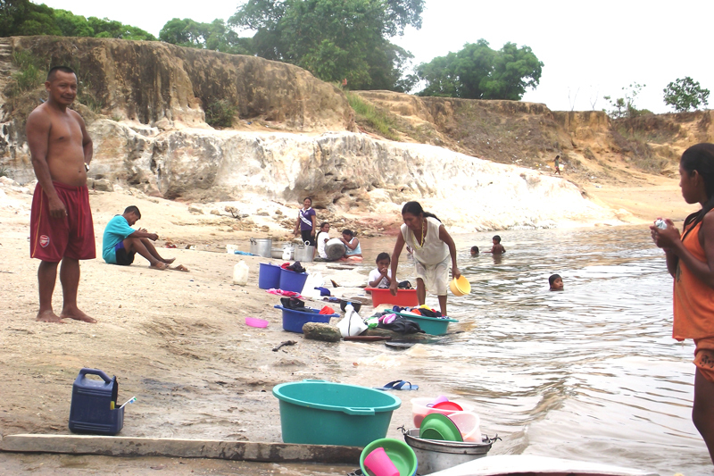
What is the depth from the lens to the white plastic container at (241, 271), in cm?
851.6
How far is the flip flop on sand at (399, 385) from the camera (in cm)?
427.3
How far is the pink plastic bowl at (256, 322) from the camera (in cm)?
619.1
